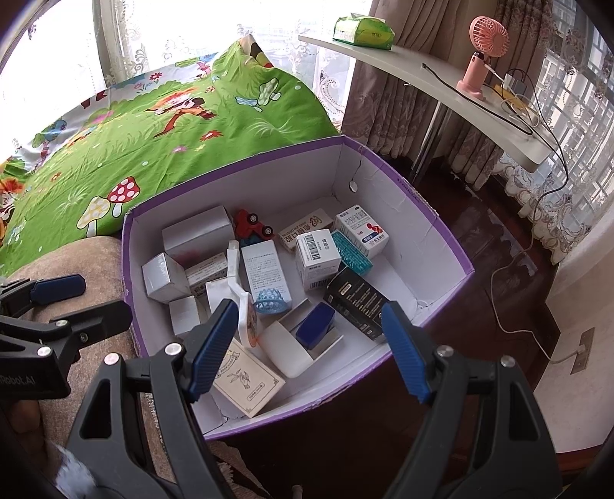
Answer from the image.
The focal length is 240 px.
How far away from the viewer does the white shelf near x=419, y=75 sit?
about 304 mm
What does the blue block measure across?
about 30 mm
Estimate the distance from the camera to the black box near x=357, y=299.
about 249 mm
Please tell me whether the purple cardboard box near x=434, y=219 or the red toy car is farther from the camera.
the red toy car
